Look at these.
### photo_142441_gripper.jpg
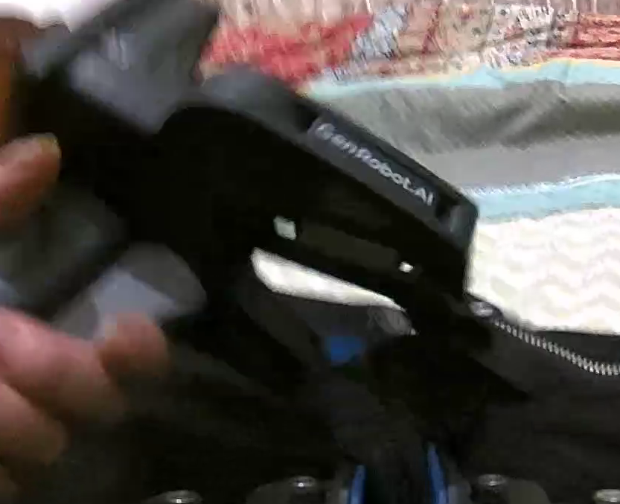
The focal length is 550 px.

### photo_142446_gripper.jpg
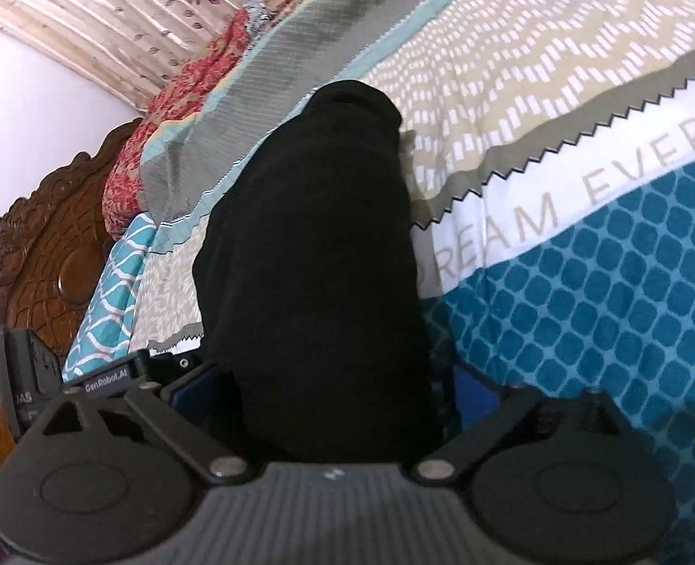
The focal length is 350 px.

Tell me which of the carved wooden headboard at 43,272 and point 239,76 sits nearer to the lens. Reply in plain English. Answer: Should be point 239,76.
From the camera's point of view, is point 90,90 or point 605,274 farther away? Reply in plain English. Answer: My answer is point 90,90.
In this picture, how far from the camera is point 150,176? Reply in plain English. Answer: It's 79.1cm away.
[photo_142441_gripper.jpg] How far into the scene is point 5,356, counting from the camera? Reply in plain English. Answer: Around 11.9cm.
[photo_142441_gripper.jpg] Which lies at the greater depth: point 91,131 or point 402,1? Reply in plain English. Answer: Probably point 402,1.
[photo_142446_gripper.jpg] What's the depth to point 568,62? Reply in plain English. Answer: That's 16.9cm.
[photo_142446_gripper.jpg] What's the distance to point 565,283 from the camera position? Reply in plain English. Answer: Roughly 13.1cm from the viewpoint.
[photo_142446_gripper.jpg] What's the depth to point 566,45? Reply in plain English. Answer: 17.3cm, roughly.
